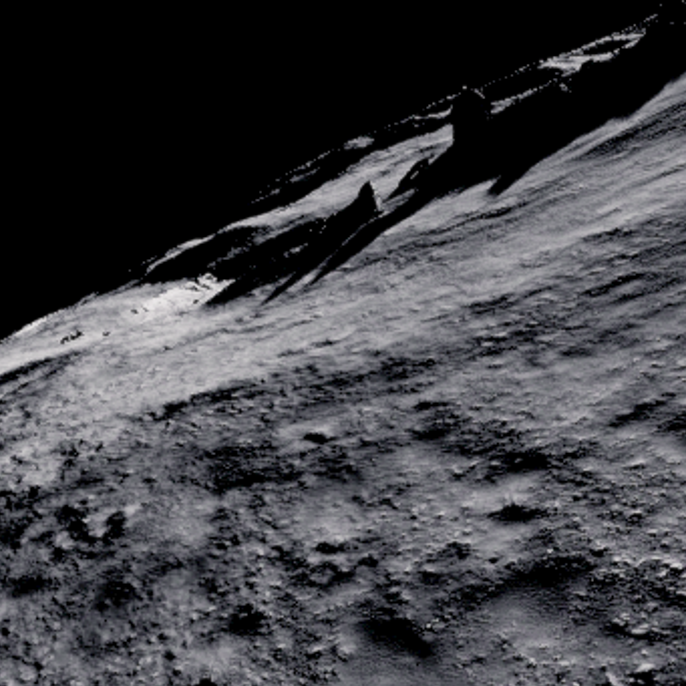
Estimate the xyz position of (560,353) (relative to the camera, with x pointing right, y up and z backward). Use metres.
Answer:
(3.67, -0.20, -10.68)

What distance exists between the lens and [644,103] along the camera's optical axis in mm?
33032

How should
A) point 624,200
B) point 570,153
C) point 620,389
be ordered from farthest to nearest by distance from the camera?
point 570,153, point 624,200, point 620,389

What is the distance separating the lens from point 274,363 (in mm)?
19240

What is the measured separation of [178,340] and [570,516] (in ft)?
87.9

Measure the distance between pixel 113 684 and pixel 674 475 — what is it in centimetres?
731

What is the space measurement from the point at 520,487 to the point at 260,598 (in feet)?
12.1

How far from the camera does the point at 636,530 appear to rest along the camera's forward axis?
6100mm

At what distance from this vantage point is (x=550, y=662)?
5285 millimetres

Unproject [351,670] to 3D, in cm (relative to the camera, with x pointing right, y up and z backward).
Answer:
(9, -338, -643)

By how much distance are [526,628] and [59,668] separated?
7027mm

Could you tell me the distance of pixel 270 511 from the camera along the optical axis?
10448 millimetres

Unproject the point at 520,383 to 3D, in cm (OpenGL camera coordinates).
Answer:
(289, -68, -1031)

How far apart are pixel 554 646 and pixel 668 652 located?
953mm

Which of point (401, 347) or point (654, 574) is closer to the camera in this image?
point (654, 574)

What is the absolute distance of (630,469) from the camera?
6993 millimetres

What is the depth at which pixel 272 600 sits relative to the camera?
823cm

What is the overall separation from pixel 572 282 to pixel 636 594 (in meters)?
9.33

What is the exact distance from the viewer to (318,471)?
10930 millimetres

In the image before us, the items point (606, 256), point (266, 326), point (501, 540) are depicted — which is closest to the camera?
point (501, 540)

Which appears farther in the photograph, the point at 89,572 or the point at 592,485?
the point at 89,572

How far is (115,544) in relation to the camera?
12031 mm

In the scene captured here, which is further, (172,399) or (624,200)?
(172,399)
